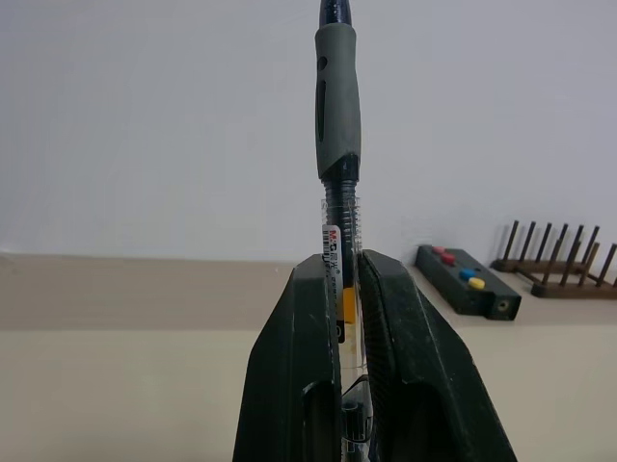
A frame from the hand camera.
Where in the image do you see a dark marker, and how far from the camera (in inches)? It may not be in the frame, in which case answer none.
(336, 145), 3.8 in
